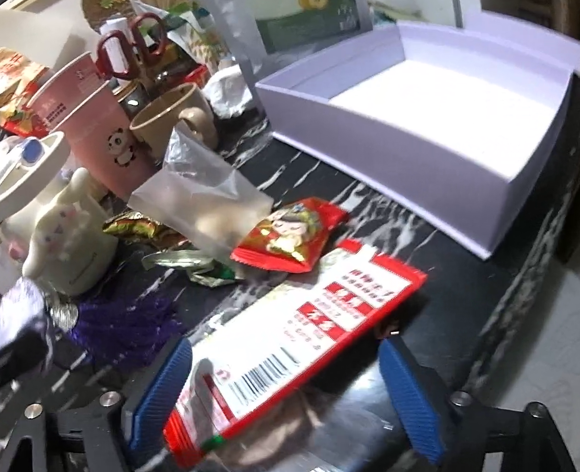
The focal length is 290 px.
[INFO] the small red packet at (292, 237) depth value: 15 centimetres
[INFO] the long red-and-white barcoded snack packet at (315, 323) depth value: 12 centimetres
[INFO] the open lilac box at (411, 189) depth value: 17 centimetres
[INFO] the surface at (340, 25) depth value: 28 centimetres
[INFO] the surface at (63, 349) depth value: 21 centimetres
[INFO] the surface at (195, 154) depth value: 18 centimetres
